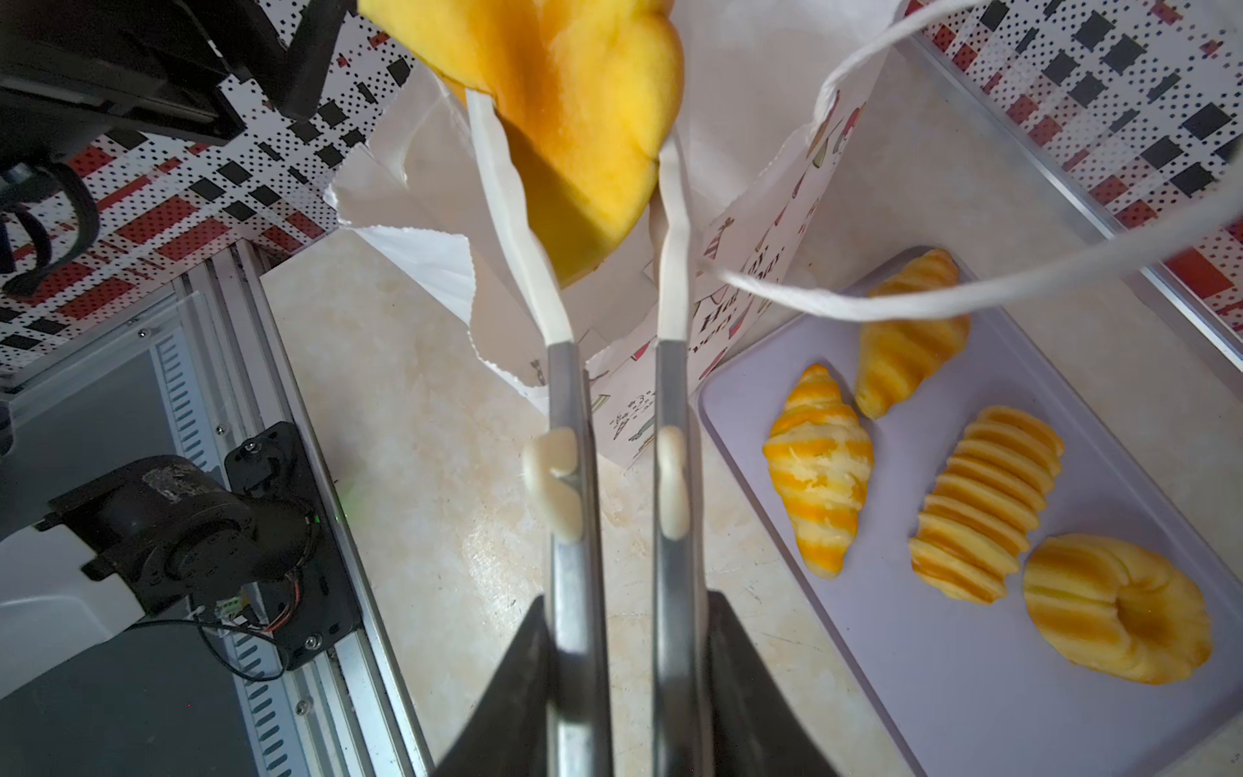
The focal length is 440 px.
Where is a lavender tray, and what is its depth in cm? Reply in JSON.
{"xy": [942, 673], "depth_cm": 32.8}
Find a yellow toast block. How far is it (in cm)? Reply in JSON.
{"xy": [557, 100], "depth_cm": 10.9}
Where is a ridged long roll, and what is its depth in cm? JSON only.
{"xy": [986, 498], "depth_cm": 32.2}
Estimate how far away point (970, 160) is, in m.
0.425
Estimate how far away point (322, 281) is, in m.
0.465
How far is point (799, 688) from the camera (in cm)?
33.7
